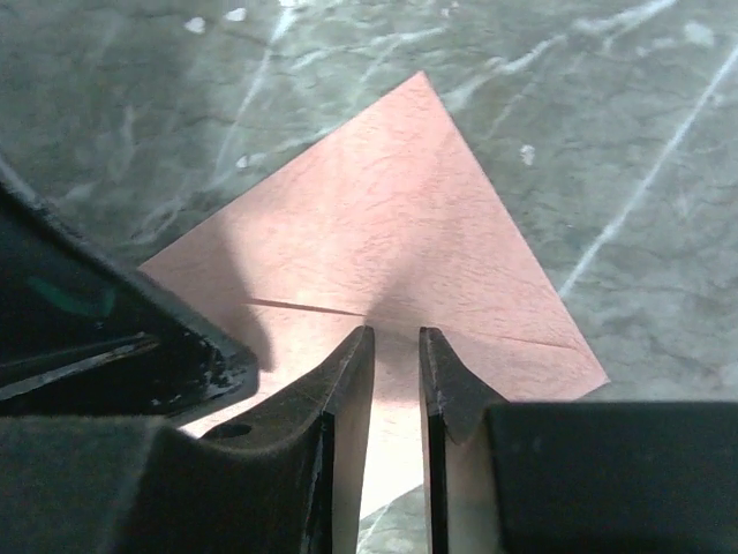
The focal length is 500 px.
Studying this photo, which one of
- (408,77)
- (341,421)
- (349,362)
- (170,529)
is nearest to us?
(170,529)

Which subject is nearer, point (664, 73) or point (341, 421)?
point (341, 421)

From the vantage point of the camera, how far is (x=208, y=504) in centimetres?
4.2

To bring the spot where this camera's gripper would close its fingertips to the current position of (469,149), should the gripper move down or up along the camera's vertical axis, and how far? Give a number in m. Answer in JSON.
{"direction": "up", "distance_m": 0.054}

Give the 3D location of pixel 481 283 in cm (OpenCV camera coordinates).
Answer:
(3.4, 0.2, 14.7)

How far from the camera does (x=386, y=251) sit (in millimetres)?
145

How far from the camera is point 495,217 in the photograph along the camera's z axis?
14.1 centimetres

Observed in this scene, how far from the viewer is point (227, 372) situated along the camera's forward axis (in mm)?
143

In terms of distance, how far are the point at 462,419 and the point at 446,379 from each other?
0.020 m

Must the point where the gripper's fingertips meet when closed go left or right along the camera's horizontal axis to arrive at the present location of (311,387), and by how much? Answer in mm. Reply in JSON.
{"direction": "left", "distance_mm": 20}

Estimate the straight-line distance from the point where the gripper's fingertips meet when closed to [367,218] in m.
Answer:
0.036

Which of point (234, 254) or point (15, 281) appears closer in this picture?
point (15, 281)

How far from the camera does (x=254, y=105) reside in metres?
0.137

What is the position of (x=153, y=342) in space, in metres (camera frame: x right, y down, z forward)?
(-0.051, 0.016, 0.126)

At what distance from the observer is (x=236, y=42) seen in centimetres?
13.3

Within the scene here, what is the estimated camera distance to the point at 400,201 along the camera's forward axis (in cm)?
14.1

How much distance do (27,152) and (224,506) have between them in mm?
138

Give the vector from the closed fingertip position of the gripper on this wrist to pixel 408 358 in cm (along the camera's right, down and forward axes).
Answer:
(0.4, 0.7, 0.7)

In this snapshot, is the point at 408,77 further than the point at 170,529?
Yes

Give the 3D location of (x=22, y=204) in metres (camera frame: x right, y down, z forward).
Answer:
(-0.063, -0.013, 0.097)

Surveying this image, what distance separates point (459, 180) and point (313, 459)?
95 mm

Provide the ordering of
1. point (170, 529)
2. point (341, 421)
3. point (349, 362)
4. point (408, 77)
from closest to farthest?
point (170, 529) → point (341, 421) → point (349, 362) → point (408, 77)

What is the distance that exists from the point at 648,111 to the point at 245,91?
0.111m

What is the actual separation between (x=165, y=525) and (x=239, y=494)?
0.52 inches

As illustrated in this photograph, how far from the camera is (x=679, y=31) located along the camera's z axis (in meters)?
0.125

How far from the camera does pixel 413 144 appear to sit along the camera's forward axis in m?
0.137

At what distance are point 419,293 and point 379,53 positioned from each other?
2.65 inches
